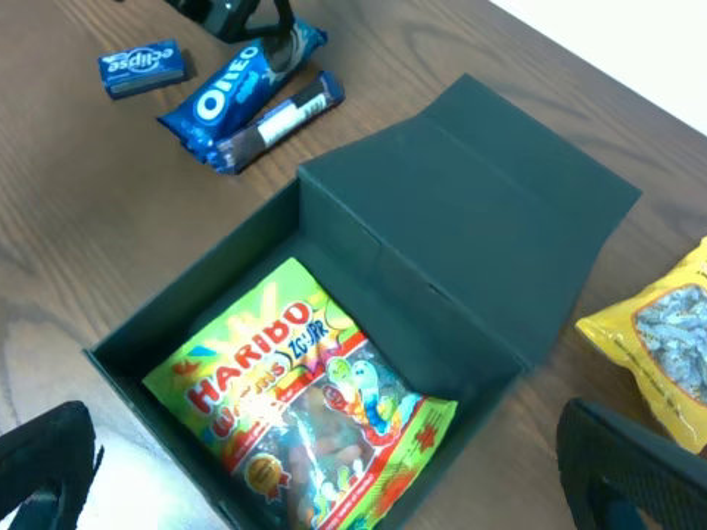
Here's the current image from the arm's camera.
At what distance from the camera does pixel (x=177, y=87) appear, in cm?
45.2
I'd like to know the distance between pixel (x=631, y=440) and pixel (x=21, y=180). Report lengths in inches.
18.7
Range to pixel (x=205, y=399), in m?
0.322
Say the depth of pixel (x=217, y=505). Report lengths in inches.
9.7
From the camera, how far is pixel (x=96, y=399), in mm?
334
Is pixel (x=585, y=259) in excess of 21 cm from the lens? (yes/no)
yes
